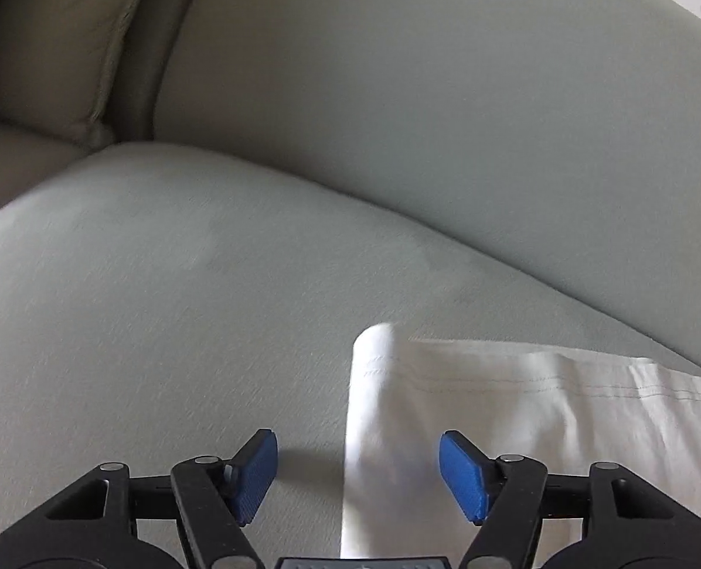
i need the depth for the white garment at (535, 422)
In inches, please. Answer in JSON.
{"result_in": 7.4}
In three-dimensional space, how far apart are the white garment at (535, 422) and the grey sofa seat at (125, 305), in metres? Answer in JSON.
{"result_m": 0.207}
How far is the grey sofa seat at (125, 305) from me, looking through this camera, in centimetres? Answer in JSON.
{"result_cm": 19.5}
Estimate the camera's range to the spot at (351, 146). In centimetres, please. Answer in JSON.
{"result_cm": 33.2}
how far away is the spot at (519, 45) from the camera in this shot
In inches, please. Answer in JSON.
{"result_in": 10.8}
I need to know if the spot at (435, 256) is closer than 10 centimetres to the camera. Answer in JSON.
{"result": false}
